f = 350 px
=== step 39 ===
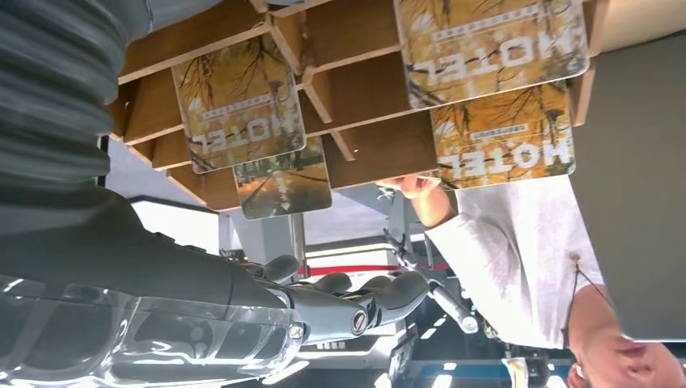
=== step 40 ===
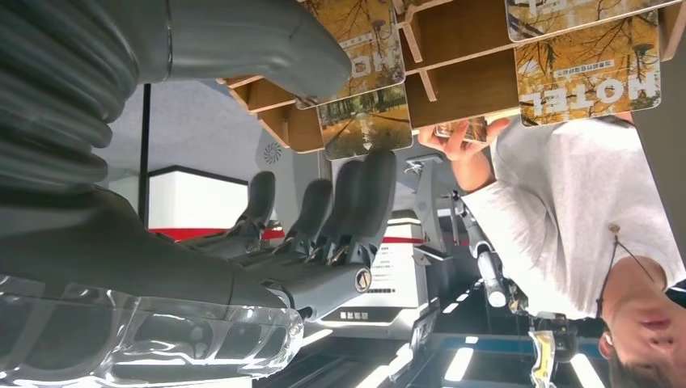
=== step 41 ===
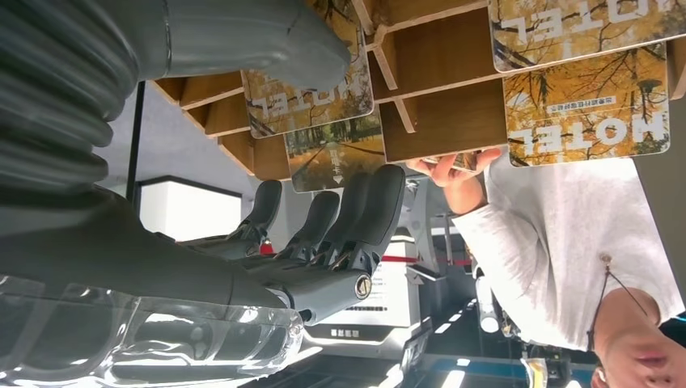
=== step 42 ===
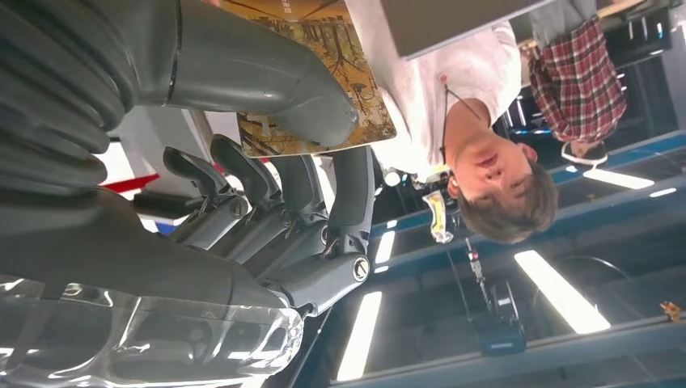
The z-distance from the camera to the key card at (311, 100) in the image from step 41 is 13.5 cm.
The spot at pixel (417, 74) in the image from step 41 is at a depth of 14.2 cm.
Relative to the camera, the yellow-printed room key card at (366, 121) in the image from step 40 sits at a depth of 19.8 cm.
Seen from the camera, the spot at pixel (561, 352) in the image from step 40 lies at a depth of 185.7 cm.
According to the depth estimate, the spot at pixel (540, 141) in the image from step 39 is 14.4 cm from the camera.
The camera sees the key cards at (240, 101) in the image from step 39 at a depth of 14.0 cm.
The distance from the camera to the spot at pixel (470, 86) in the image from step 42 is 93.1 cm.
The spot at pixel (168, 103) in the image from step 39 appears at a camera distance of 16.1 cm.
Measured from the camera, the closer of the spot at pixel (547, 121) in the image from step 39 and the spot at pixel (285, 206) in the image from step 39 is the spot at pixel (547, 121) in the image from step 39.
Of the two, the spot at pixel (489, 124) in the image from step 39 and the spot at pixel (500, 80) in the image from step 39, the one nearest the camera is the spot at pixel (500, 80) in the image from step 39.
